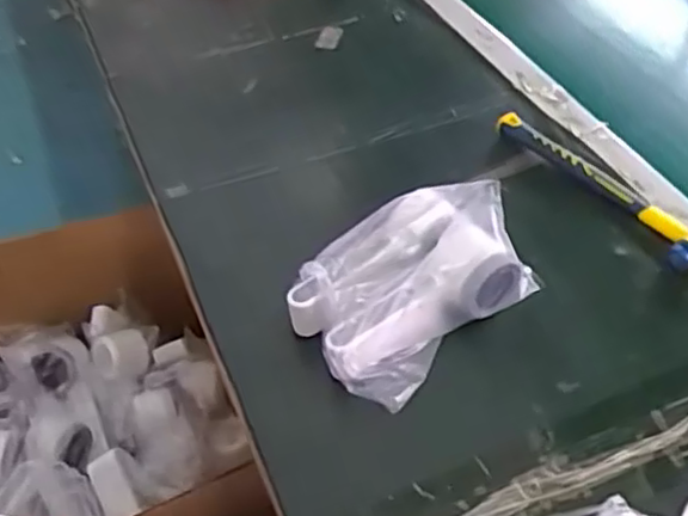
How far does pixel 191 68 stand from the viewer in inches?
37.31

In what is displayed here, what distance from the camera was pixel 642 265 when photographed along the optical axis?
67.5 cm

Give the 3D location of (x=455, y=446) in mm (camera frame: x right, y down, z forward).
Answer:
(80, 135, 574)

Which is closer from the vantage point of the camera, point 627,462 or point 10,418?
point 627,462

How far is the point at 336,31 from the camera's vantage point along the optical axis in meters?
0.96

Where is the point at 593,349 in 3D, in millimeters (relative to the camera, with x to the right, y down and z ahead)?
(193, 71, 619)

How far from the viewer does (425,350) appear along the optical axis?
0.62m

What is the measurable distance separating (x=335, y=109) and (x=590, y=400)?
44.1 cm

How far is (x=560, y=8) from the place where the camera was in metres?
1.65

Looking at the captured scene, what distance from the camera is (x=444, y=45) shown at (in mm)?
945

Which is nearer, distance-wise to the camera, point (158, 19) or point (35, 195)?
point (158, 19)

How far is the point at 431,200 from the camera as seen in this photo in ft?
2.13

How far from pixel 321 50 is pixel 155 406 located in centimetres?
46.2

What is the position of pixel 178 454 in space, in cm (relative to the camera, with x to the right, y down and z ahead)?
(-17.3, 20.6, 84.0)

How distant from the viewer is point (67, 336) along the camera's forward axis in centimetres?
98.4

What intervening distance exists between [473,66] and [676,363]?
0.44m

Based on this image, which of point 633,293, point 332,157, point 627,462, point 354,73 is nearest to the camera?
point 627,462

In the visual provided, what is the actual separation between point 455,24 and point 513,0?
78.8 centimetres

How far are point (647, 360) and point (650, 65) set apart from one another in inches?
47.56

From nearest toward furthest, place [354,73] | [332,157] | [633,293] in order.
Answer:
[633,293], [332,157], [354,73]

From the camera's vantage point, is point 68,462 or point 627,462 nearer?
point 627,462

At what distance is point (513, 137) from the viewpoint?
789 millimetres

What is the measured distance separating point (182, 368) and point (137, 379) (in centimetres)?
5.8
